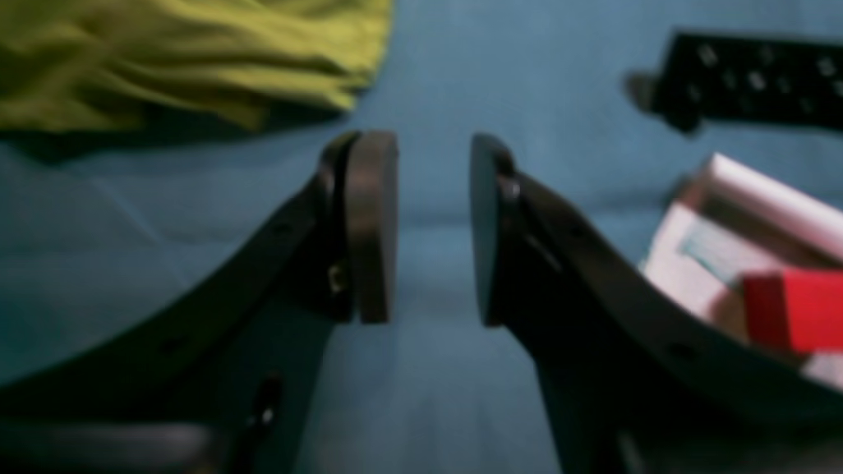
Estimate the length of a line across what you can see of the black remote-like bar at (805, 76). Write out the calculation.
Real size ≈ 3.7 cm
Edge pixels: (802, 124), (808, 42)
Size in the image = √((808 - 802)² + (124 - 42)²) = 82 px
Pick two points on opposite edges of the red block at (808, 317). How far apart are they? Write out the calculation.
Real size ≈ 3.2 cm
Edge pixels: (808, 269), (808, 354)
Size in the image = 354 - 269 = 85 px
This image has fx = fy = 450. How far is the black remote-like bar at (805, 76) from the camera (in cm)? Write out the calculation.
Depth = focal length · real size / size in the image = 450 · 3.7 / 82 = 20.3 cm
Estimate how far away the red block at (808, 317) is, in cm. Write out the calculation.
Depth = focal length · real size / size in the image = 450 · 3.2 / 85 = 16.9 cm
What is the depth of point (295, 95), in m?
0.229
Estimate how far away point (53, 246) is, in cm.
25.3
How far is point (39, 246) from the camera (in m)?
0.254
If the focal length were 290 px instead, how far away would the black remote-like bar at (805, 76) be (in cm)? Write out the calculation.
Depth = focal length · real size / size in the image = 290 · 3.7 / 82 = 13.1 cm
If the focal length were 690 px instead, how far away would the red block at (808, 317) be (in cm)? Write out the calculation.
Depth = focal length · real size / size in the image = 690 · 3.2 / 85 = 26.0 cm
